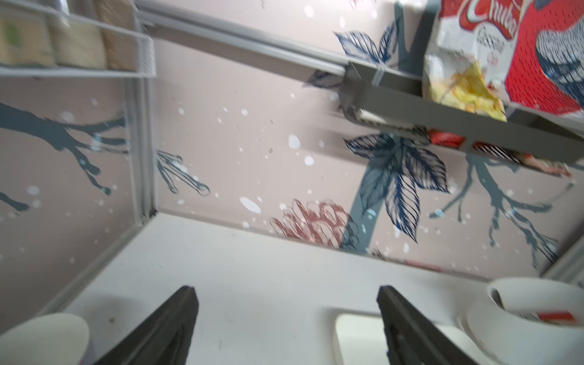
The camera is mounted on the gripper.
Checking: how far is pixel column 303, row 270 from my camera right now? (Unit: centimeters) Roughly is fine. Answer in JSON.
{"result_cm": 48}
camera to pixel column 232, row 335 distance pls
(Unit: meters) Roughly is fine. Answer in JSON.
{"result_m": 0.33}
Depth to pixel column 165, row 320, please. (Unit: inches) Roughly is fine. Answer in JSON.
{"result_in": 3}
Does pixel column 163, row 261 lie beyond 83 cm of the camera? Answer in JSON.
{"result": false}
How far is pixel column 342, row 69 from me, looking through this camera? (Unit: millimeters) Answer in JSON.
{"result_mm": 409}
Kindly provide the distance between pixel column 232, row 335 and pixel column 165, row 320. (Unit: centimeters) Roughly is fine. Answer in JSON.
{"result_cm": 33}
